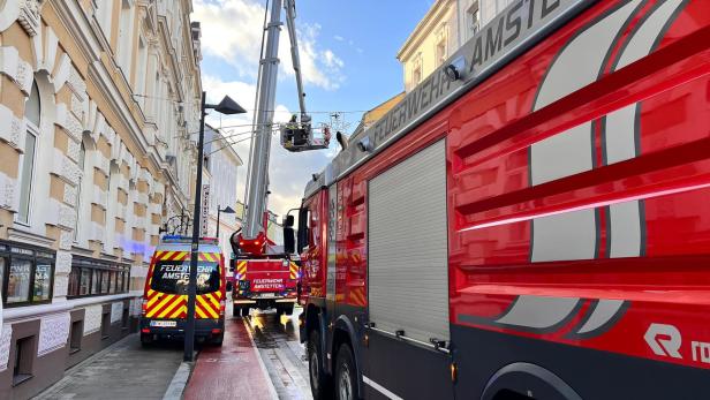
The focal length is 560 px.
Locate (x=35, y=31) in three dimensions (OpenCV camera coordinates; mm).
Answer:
(-3995, -2102, 6953)

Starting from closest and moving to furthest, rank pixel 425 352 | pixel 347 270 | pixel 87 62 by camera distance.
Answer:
pixel 425 352 < pixel 347 270 < pixel 87 62

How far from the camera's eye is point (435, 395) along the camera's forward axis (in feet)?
11.5

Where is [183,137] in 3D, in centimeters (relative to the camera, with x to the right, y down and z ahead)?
(-869, -316, 2825)

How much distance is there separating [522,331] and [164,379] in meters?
7.79

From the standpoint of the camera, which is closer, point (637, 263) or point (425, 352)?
point (637, 263)

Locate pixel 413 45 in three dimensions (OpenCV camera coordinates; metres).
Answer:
(2.65, -7.03, 25.33)

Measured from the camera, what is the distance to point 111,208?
13.7 meters

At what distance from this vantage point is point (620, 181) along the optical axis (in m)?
2.10

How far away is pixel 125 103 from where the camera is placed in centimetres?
1380

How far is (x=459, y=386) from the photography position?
10.4 ft

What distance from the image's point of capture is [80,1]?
29.8ft

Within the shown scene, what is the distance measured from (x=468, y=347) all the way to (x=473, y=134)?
47.2 inches

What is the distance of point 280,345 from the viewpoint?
45.9ft

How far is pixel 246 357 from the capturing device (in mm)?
11602

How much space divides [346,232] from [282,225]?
2.88 m

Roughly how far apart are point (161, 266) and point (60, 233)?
4754 millimetres

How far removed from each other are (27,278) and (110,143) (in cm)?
607

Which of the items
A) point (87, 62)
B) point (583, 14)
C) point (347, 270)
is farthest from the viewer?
point (87, 62)

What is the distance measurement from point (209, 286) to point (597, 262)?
1189 cm

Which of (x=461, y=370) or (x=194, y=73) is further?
(x=194, y=73)

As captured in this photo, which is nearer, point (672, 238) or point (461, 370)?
point (672, 238)

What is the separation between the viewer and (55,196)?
8.28 metres
